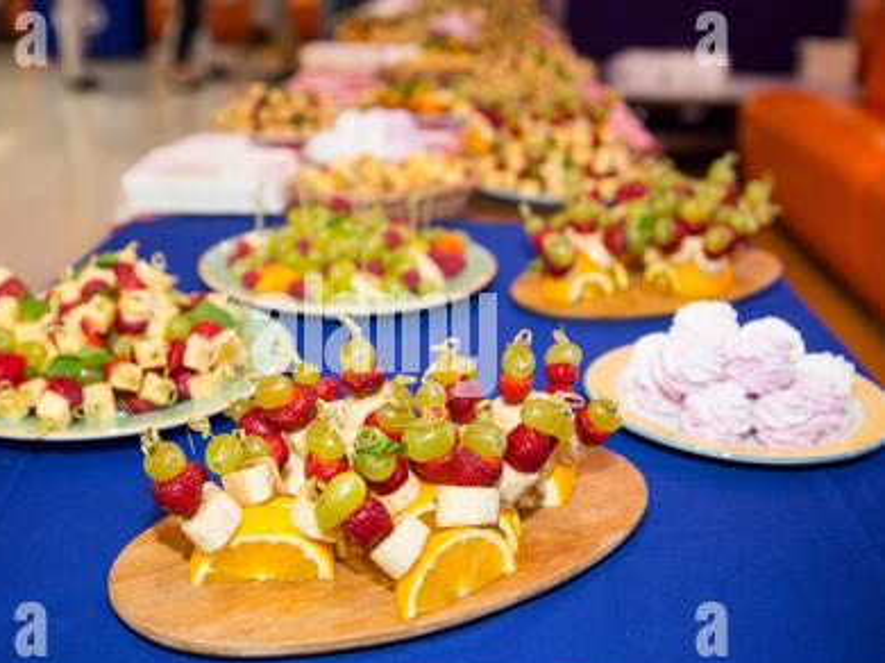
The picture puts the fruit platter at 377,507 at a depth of 93.0 cm.
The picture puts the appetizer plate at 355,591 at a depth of 96.8 cm.
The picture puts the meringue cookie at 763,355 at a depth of 111.9 cm.
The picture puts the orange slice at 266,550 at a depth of 97.1 cm.
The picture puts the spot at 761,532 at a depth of 104.9 cm.
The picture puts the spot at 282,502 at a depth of 98.1 cm.
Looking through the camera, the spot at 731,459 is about 112.0 cm away.
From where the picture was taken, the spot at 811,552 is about 102.8 cm away.
